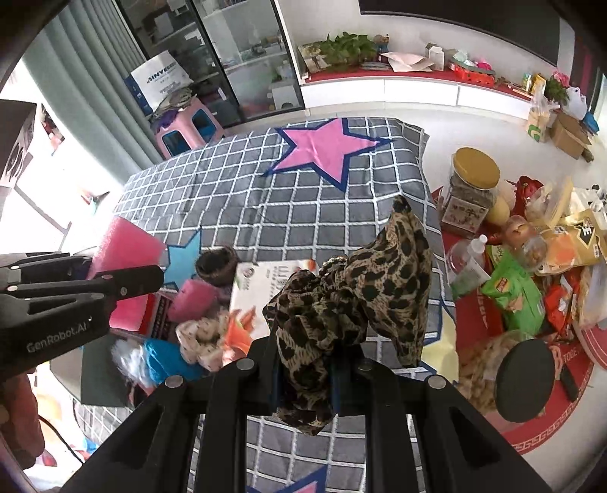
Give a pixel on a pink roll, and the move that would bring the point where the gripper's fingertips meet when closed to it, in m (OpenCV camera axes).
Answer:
(192, 302), offset (-0.146, 0.018, 0.140)

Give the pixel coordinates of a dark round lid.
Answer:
(526,379)

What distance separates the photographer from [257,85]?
1.227 m

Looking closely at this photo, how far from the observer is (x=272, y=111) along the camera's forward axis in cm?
141.6

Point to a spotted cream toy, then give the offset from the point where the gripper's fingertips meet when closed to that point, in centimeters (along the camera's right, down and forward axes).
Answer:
(201, 339), offset (-12.6, 6.0, 11.8)

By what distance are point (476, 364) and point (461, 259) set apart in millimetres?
194

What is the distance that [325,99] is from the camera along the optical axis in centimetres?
129.6

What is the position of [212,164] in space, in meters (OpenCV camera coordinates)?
(-0.208, -0.211, 0.459)

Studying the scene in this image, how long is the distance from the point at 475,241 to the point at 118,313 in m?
0.474

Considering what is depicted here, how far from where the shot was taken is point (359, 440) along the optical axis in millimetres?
194

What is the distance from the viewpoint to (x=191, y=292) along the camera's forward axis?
0.869 feet

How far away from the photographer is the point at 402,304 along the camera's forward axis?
80 millimetres

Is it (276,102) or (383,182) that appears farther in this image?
(276,102)

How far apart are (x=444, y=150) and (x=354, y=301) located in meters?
1.409

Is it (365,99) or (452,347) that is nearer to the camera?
(452,347)

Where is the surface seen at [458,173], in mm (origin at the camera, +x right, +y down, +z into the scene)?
(293, -166, 358)

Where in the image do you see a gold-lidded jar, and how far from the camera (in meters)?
(472, 186), 0.346 meters

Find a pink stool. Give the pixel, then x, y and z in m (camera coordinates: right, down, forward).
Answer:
[188, 129], at (-0.697, -0.767, 1.101)

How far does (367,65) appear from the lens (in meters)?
1.096

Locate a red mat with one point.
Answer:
(569, 417)

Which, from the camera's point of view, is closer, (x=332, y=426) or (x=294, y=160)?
(x=332, y=426)

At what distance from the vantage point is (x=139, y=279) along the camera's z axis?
11.6cm

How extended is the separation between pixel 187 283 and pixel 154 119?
1387mm
